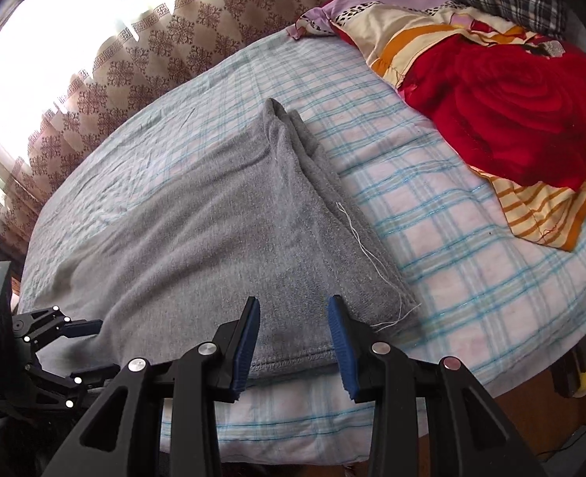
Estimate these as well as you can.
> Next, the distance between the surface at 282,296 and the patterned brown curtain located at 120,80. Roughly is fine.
Best guess: 110 centimetres.
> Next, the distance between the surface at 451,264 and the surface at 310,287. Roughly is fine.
Best guess: 8 centimetres.
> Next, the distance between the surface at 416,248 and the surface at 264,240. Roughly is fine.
Best guess: 10 centimetres.
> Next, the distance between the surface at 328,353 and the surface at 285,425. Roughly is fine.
Best guess: 5 centimetres.
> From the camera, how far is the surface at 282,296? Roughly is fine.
14 centimetres or so.
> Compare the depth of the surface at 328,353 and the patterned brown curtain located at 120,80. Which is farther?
It would be the patterned brown curtain located at 120,80.
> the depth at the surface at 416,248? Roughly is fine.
13 centimetres, roughly.
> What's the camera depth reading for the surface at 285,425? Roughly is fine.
It's about 10 centimetres away.
